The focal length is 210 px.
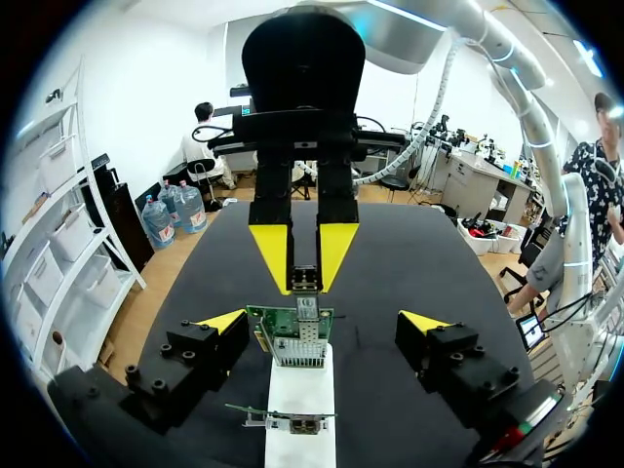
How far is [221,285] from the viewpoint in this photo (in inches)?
13.25

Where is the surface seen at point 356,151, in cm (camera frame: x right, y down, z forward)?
(2.5, -6.3, 13.8)

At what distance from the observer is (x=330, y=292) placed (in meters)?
0.339

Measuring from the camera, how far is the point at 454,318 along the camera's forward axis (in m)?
0.284

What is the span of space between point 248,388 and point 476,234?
1.986 metres

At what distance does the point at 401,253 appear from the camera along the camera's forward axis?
42.1 cm

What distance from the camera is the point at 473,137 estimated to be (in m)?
1.933

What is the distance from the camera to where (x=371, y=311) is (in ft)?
1.010

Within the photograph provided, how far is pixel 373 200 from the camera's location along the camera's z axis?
7.549 feet

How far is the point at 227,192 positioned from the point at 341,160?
255.8 cm

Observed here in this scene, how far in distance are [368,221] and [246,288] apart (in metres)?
0.332

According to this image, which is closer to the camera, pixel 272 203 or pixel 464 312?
pixel 272 203

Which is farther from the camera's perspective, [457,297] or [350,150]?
[457,297]

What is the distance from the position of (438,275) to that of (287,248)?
1.208 feet

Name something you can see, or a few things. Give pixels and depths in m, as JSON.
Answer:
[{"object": "stand", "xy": [300, 401], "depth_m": 0.189}, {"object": "metal network port", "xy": [307, 331], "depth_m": 0.156}, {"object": "module", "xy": [304, 282], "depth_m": 0.120}]

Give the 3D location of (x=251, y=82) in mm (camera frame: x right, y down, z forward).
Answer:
(-41, -90, 88)

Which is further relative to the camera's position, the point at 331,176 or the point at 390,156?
the point at 390,156

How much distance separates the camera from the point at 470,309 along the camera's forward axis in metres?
0.295
